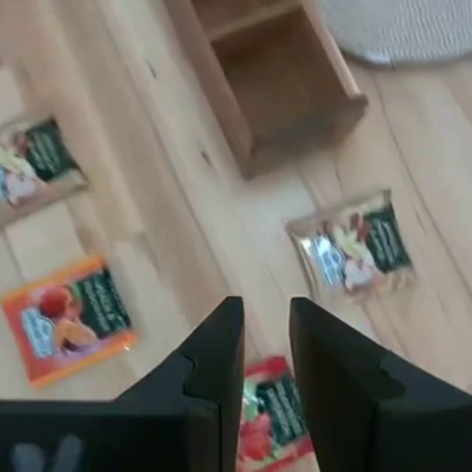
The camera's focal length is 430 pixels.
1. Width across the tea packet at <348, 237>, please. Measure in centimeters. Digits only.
6.9
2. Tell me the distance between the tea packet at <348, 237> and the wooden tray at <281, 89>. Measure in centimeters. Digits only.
11.4
